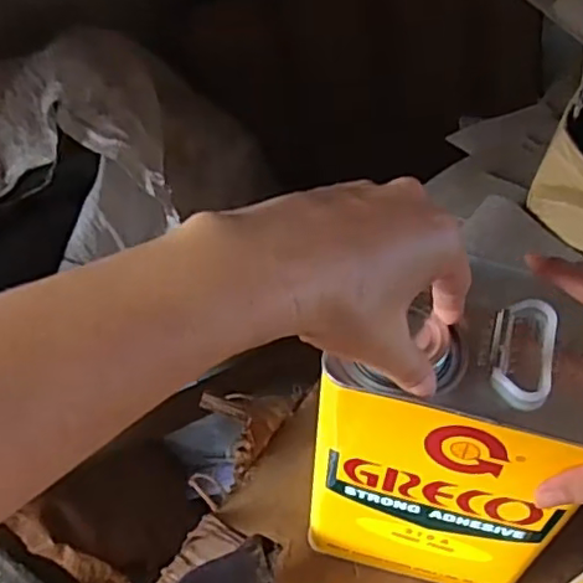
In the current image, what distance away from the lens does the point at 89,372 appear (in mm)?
191

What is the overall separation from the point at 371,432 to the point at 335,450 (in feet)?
0.119

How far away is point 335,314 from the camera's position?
23.9 cm

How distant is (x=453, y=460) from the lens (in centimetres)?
34.6

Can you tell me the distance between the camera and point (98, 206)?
748 mm

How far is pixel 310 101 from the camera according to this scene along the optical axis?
1155 mm

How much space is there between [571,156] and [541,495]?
0.351 metres

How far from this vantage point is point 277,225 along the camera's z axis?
9.21 inches

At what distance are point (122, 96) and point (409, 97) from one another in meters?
0.531

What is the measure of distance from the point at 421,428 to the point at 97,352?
193 mm

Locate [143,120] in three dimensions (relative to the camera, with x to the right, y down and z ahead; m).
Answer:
(-0.148, -0.172, 0.777)

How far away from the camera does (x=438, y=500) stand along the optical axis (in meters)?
0.382

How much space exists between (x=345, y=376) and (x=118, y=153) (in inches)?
18.47

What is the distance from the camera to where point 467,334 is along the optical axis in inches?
14.05

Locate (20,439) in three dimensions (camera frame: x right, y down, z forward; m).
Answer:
(-0.066, 0.038, 0.180)

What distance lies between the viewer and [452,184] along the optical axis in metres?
0.704

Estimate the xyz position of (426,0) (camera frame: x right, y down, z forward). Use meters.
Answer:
(0.210, -0.432, 1.093)
